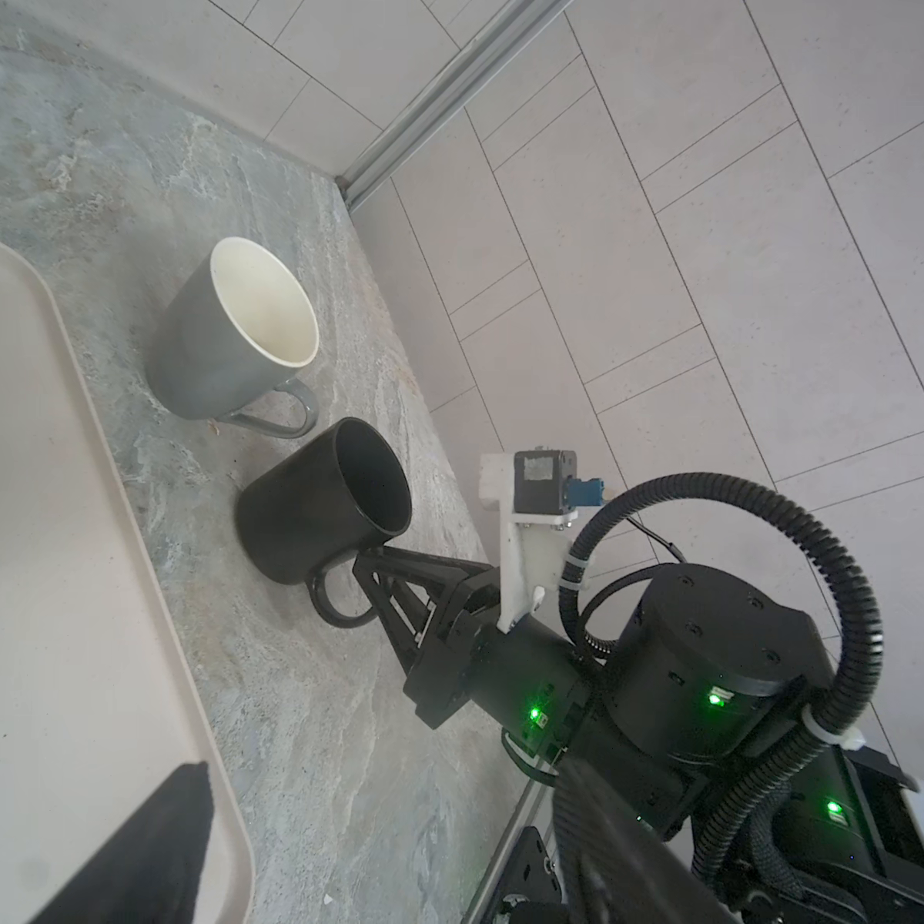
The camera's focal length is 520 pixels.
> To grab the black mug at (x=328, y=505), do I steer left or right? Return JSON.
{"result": "left"}
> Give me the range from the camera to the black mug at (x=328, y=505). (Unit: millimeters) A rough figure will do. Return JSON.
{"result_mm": 330}
